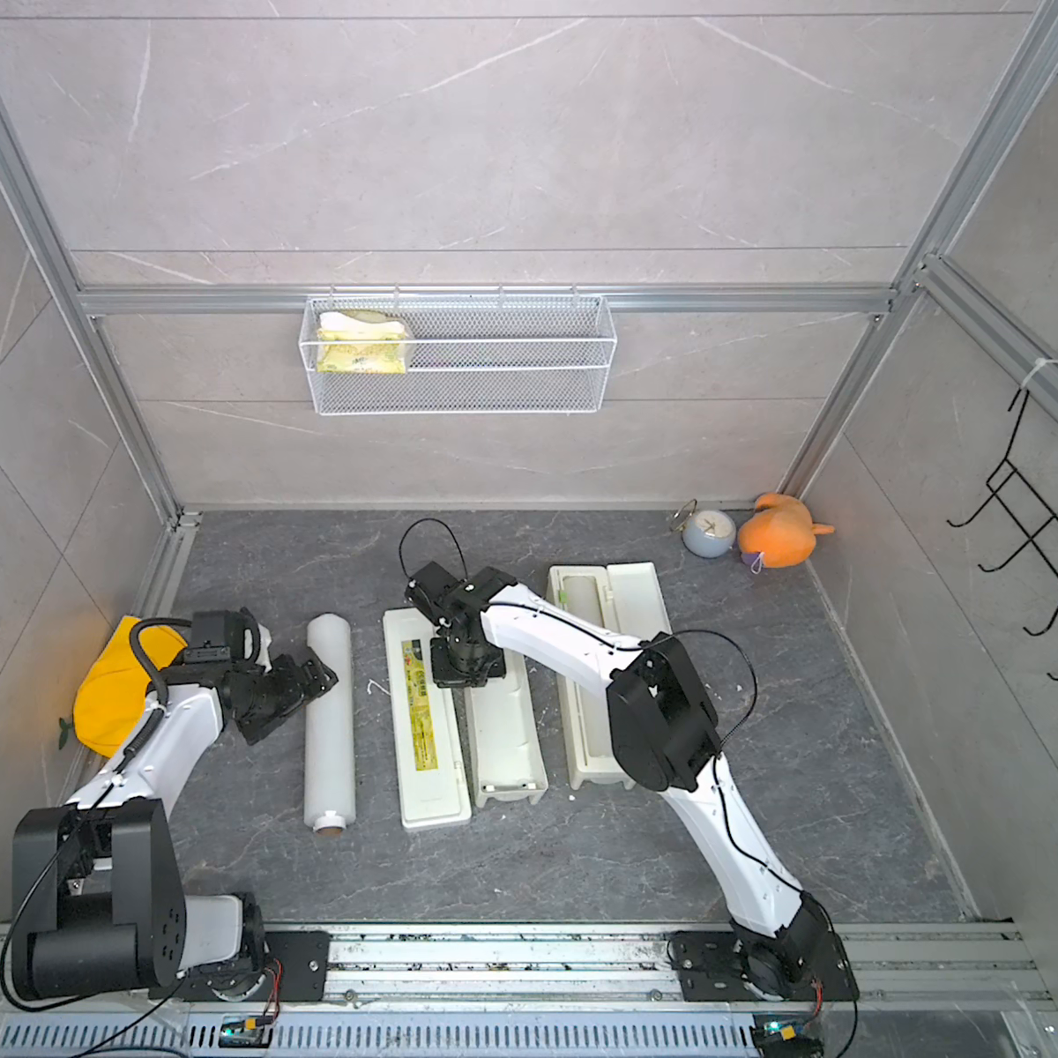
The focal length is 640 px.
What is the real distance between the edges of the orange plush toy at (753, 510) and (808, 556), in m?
0.116
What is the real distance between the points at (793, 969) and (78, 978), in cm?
64.4
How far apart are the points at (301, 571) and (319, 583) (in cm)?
4.7
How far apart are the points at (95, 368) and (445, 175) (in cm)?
60.2
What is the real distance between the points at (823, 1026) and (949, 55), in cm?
110.3
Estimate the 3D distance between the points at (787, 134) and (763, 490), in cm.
63.1
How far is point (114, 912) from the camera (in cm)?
42.4
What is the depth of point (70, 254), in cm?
90.4
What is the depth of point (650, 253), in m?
0.902
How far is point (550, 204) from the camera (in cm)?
84.4
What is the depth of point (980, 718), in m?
0.835
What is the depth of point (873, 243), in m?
0.889
